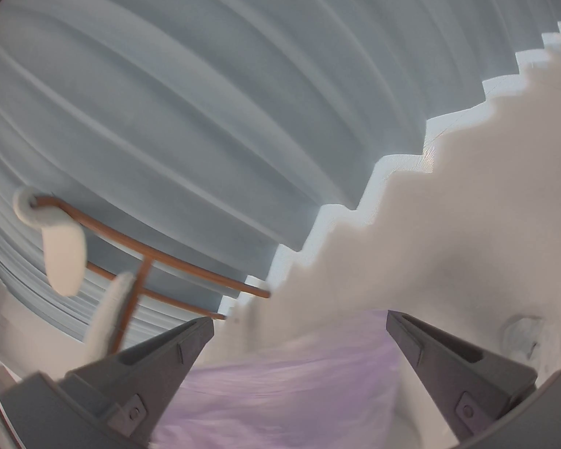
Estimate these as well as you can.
From the camera's point of view, which is nearer: the spot at column 380, row 325 or the spot at column 176, row 278? -> The spot at column 380, row 325.
please estimate depth for the spot at column 194, row 271 -> 20.5 in.
What is the depth value of the spot at column 268, row 205? -> 19.1 in.
I'm checking: the spot at column 408, row 281 further than 9 in from the camera? (yes/no) -> Yes.
how far away is the spot at column 409, row 205 from the camera in this shot -> 14.8 in.
Depth reading at the spot at column 343, row 277? -> 17.3 in.
How distant is the spot at column 343, row 277 from the spot at column 380, row 325? -> 6.1 in.
